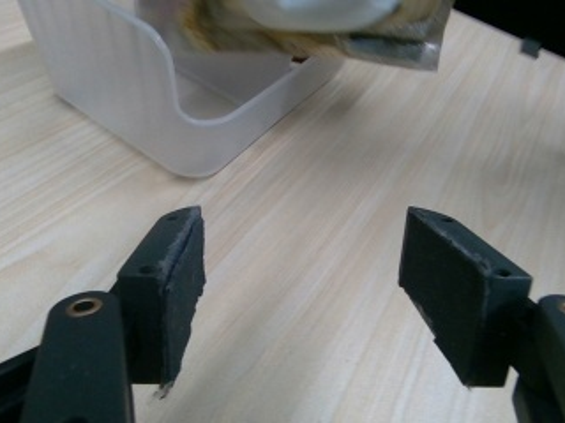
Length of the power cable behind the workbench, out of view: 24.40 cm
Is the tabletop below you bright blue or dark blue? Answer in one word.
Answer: Neither
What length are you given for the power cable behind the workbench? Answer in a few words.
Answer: 24.40 cm
How far is point (256, 312) to the box at pixel (161, 97)?
Answer: Roughly 10.9 centimeters in a straight line.
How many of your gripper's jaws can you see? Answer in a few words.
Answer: Two jaws
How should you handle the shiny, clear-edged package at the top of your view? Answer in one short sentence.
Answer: Grip it gently so that you don't crush or tear it.
